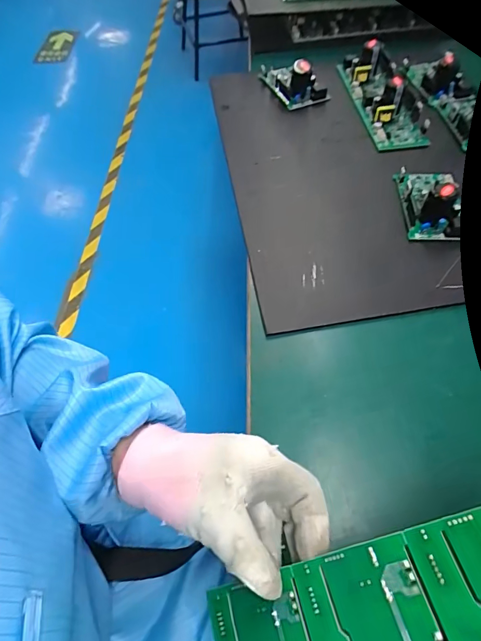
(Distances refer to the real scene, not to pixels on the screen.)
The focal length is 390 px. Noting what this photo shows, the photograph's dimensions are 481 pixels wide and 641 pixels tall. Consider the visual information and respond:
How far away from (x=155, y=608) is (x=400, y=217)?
18.25 inches

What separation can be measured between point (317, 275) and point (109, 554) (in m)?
0.322

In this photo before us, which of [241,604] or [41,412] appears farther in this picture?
[41,412]

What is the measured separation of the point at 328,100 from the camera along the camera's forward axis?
1.910 ft

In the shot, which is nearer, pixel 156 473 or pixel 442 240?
pixel 156 473

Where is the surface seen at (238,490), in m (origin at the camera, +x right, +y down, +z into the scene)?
(-0.001, 0.102, 0.233)

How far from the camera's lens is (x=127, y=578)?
0.323 meters

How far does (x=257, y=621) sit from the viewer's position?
231 millimetres

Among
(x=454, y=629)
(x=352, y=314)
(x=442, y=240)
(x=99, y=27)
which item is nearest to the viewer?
(x=454, y=629)

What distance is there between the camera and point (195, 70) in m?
1.939

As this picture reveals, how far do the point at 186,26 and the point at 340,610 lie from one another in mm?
2281

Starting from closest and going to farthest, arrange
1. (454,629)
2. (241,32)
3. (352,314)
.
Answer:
(454,629), (352,314), (241,32)

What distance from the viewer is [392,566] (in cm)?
19.8

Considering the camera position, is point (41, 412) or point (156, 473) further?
point (41, 412)

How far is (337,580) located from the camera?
0.211 meters

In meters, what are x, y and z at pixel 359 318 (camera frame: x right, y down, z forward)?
(0.120, -0.002, 0.390)

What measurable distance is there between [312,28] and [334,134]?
0.302 metres

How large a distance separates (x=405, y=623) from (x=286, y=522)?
84mm

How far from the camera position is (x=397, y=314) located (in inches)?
15.29

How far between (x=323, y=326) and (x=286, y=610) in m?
0.237

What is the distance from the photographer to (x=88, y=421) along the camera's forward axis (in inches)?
10.49

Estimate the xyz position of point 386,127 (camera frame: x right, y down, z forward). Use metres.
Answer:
(0.201, -0.267, 0.537)

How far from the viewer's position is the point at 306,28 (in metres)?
0.694
